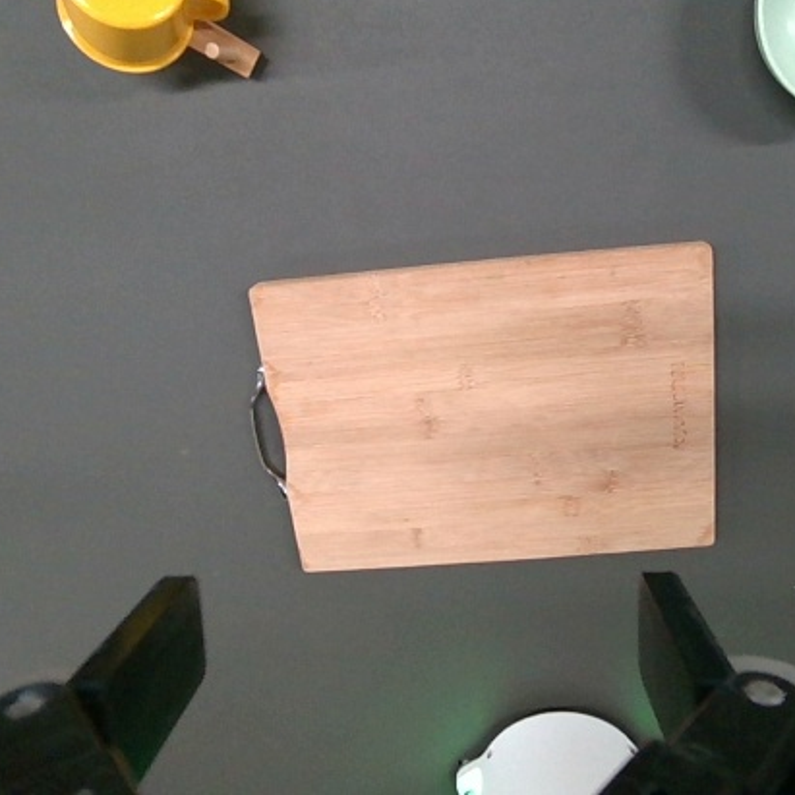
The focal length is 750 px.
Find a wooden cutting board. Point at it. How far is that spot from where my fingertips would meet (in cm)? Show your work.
Where the fingertips would meet: at (423, 622), depth ≈ 16.4 cm
Wooden cutting board: at (484, 405), depth ≈ 55.9 cm
Ahead = object depth - fingertip depth = 55.9 - 16.4 = 39.5 cm
Right of the fingertips ≈ 2.1 cm
Down from the fingertips ≈ -1.3 cm
Distance = √(ahead² + right² + down²) = √(39.5² + 2.1² + (-1.3)²) = 39.6 cm
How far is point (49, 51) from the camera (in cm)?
51.0
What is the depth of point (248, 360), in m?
0.568
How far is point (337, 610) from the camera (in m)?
0.629
